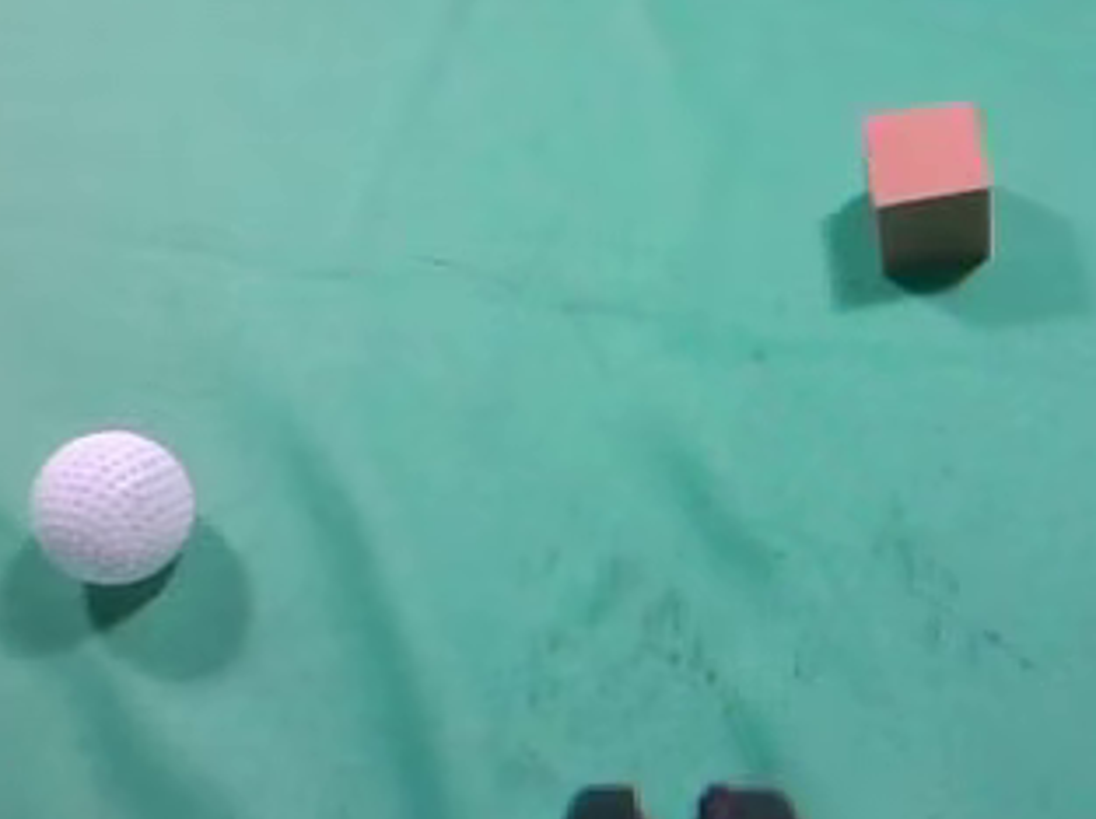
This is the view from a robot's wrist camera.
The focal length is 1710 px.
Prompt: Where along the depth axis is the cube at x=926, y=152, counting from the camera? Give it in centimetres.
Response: 46.5 cm

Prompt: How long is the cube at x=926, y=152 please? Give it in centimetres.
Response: 4.4 cm

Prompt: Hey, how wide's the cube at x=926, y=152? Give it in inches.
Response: 1.2 in

